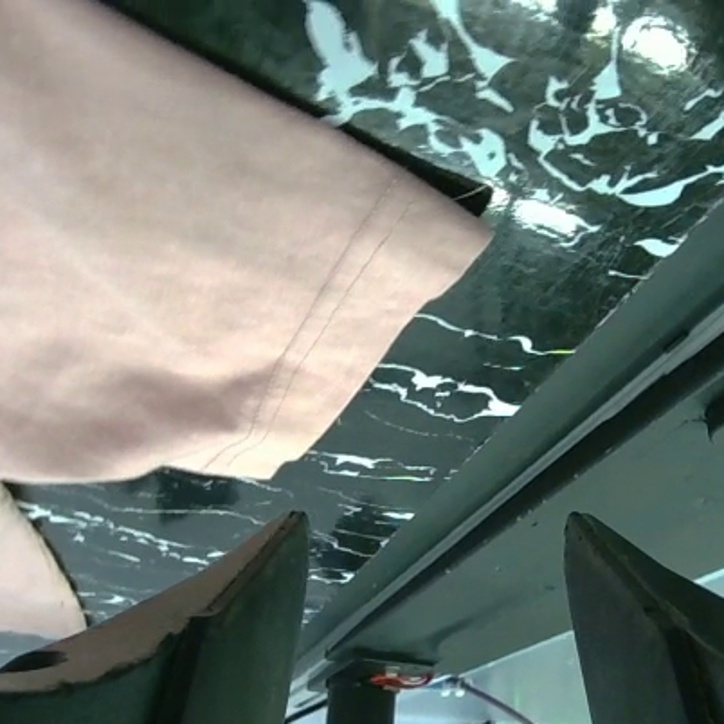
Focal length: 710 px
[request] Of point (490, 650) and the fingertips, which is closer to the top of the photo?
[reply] the fingertips
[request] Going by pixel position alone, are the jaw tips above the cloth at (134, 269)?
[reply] no
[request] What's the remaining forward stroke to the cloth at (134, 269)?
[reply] 7 cm
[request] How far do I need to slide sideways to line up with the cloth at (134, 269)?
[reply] left: 8 cm
